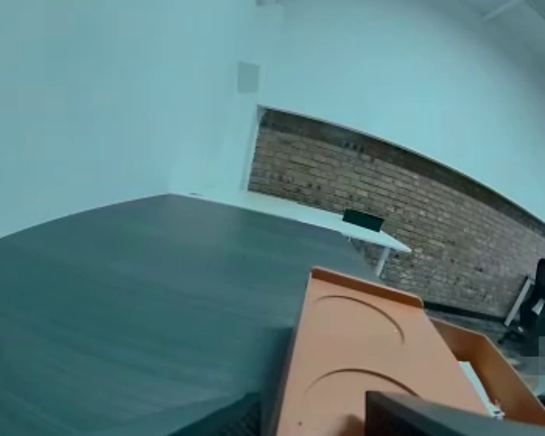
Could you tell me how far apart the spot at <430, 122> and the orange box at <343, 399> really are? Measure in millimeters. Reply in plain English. The distance of the spot at <430, 122> from the orange box at <343, 399> is about 2026 millimeters.
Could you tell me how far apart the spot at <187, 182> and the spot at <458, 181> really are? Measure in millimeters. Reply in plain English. The distance of the spot at <187, 182> from the spot at <458, 181> is about 2042 millimeters.
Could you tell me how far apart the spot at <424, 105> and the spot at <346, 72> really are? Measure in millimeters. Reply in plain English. The distance of the spot at <424, 105> from the spot at <346, 72> is about 607 millimeters.
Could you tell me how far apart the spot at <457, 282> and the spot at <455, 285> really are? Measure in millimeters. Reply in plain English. The distance of the spot at <457, 282> from the spot at <455, 285> is about 36 millimeters.
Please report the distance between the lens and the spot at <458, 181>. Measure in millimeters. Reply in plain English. The distance between the lens and the spot at <458, 181> is 1702 millimeters.
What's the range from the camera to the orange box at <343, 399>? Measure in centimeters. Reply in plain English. The estimated depth of the orange box at <343, 399> from the camera is 8.4 centimeters.
